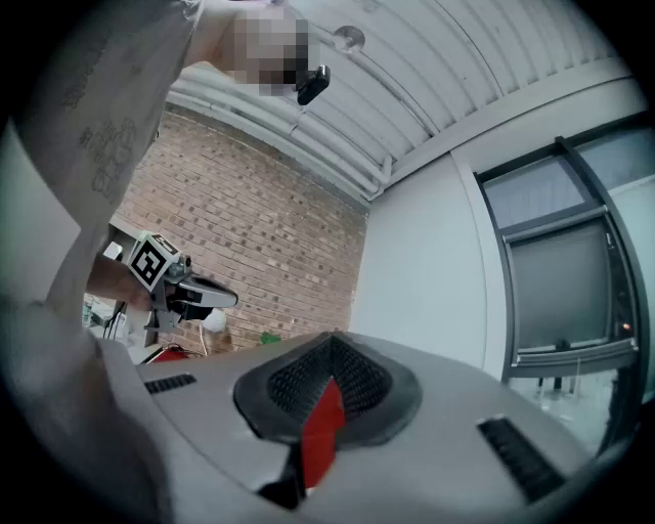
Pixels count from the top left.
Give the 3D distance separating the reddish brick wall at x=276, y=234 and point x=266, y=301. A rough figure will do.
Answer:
~51 cm
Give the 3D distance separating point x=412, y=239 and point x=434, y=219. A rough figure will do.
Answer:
~23 cm
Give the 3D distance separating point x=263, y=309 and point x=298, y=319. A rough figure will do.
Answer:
~28 cm
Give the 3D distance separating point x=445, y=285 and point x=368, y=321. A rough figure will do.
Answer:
~65 cm
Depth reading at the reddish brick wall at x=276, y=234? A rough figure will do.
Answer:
~117 cm
